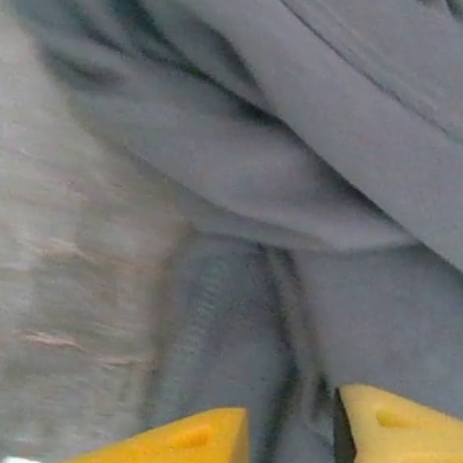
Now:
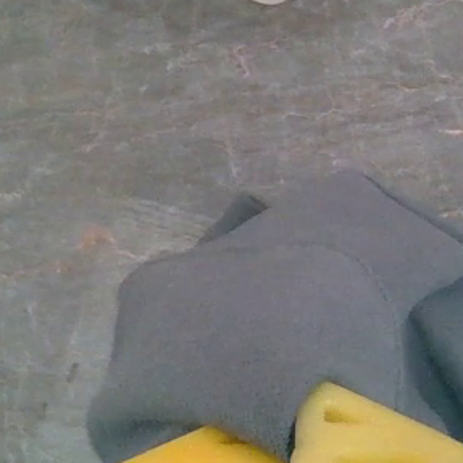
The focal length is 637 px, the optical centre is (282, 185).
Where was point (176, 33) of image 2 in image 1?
out of view
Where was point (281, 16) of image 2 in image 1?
out of view
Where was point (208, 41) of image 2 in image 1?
out of view
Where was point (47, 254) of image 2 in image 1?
out of view
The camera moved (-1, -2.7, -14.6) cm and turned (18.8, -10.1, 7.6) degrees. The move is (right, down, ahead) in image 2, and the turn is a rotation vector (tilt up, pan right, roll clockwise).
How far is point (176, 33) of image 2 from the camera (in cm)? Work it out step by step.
In image 1: out of view, so can't triangulate
Estimated depth ~ 40.1 cm
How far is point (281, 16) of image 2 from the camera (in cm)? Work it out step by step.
In image 1: out of view, so can't triangulate
Estimated depth ~ 40.9 cm
